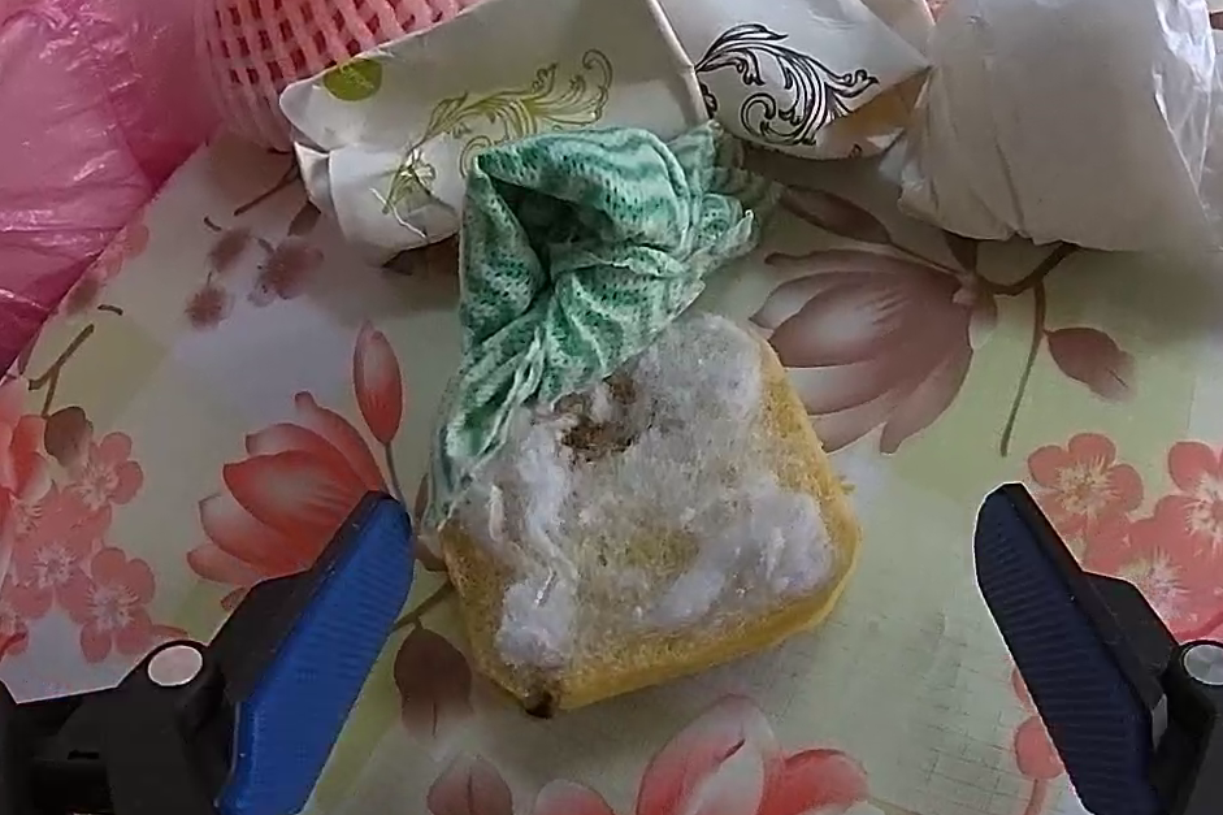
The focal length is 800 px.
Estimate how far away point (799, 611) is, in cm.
11.2
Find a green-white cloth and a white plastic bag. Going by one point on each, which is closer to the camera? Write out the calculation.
Green-white cloth: pixel (586, 251), depth ≈ 11.9 cm
White plastic bag: pixel (1068, 96), depth ≈ 14.0 cm
Compare the depths: 11.9 < 14.0
Closer: green-white cloth
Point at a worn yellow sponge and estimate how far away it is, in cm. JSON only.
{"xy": [638, 550], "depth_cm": 11.6}
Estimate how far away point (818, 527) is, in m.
0.113
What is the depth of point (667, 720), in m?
0.123
